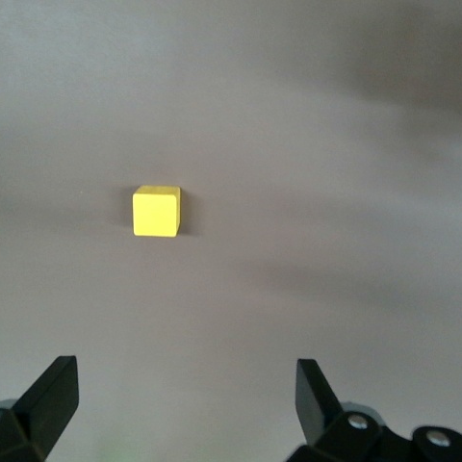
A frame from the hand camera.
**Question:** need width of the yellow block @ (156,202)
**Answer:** about 5.3 cm

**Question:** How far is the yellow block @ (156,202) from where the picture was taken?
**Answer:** about 42.1 cm

